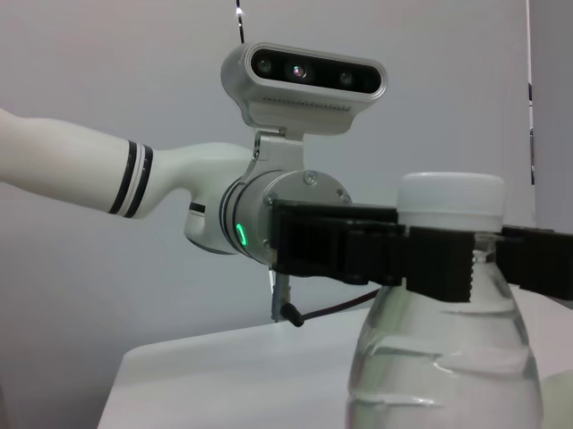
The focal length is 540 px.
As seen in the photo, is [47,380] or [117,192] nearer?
[117,192]

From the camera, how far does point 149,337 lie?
782 mm

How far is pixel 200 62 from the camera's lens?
72.7 cm

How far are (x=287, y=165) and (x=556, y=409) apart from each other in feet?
1.01

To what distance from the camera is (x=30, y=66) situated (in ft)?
2.29

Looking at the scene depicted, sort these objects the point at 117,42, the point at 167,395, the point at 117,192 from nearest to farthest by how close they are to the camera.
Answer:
the point at 117,192 < the point at 167,395 < the point at 117,42

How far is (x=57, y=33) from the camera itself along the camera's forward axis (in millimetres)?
696

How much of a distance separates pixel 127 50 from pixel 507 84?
527 millimetres

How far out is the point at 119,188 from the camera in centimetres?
38.1

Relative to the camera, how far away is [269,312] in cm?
80.9

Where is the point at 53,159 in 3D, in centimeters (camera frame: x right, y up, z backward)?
(-15.8, 3.8, -36.1)

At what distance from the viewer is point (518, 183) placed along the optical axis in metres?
0.81

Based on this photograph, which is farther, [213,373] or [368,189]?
[368,189]

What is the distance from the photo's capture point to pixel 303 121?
0.29m

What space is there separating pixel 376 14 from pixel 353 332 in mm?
434

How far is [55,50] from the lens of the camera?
2.294 ft

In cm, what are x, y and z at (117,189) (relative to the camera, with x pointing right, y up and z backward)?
(-12.2, 1.9, -38.0)

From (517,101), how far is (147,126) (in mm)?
524

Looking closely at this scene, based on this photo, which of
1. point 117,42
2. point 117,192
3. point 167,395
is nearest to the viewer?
point 117,192

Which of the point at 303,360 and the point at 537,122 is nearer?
the point at 303,360

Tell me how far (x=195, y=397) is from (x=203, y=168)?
304mm

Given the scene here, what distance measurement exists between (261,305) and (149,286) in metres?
0.16

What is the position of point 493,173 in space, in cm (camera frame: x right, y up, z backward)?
(29.7, 6.3, -80.5)
